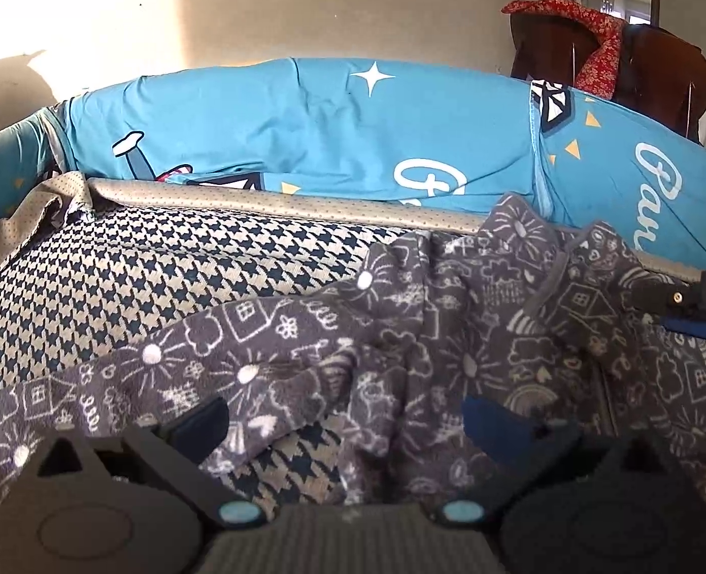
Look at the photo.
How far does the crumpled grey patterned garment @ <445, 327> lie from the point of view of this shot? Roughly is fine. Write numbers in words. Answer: Twenty-three centimetres.
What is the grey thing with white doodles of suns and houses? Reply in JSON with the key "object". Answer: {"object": "garment"}
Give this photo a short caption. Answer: A robot gripper hovers over a grey patterned garment on a houndstooth surface.
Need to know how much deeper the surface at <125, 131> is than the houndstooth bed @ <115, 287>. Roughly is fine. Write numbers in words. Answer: Thirteen centimetres.
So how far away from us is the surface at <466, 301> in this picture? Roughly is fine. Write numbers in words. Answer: Twenty-six centimetres.
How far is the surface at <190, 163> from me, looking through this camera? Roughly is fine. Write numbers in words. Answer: Forty-three centimetres.
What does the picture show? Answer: A grey garment with white doodles lies spread on a black and beige houndstooth surface edged by blue printed fabric, with a dark gripper in the foreground.
